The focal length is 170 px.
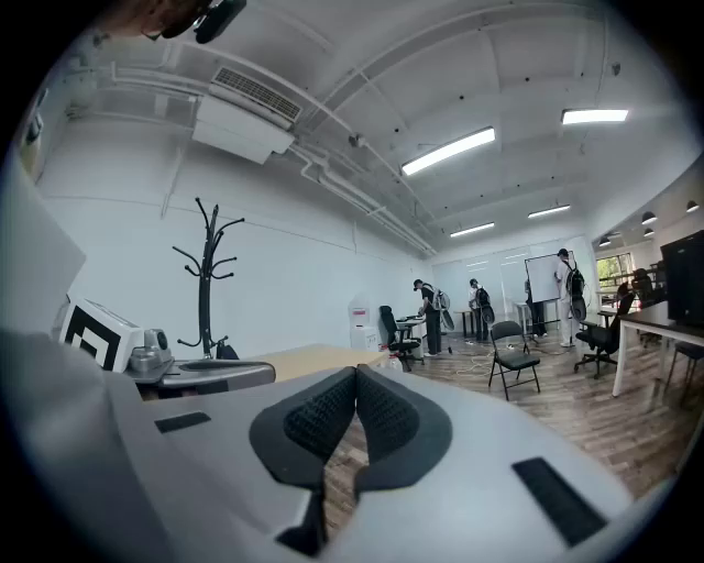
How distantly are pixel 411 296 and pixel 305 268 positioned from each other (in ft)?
10.133

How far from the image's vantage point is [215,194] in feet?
4.497

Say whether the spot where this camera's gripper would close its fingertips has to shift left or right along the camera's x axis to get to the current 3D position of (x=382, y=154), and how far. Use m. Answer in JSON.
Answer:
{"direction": "right", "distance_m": 0.481}

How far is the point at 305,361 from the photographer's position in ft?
4.344

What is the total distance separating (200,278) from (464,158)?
12.906ft

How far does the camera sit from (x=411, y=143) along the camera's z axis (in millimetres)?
2206

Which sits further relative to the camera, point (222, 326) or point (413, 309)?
point (413, 309)

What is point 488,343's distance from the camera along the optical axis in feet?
9.625

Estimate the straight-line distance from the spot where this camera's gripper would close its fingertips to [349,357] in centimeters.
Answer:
139.0

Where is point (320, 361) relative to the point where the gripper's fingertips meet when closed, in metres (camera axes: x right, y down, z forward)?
(-0.284, 0.599, 1.214)

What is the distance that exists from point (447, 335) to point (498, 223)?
3.434 metres

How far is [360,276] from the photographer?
9.516 ft

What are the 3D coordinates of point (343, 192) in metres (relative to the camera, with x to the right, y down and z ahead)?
(-0.169, -1.353, 2.294)

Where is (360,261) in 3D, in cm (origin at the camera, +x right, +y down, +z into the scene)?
(9.2, -41.1, 297.1)

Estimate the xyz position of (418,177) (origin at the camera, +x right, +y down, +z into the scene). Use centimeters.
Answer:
(128.7, -216.6, 293.8)

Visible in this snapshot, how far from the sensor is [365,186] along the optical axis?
2.879 metres

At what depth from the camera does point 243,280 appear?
5.052 feet

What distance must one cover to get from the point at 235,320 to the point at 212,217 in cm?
107.9

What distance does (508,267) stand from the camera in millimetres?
3451

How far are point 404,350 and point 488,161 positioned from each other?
3.862m

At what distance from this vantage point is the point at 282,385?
0.073 m

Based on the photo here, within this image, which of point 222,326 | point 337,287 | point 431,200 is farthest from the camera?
point 431,200

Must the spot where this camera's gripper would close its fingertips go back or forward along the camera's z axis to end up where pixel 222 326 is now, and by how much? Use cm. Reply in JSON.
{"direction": "forward", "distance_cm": 120.9}

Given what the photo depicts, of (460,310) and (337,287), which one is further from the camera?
(460,310)

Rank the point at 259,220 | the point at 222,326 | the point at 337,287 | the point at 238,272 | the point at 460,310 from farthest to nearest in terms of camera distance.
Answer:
the point at 460,310, the point at 337,287, the point at 259,220, the point at 238,272, the point at 222,326

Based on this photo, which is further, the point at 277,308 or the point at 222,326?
the point at 277,308

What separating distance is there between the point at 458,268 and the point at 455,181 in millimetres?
2493
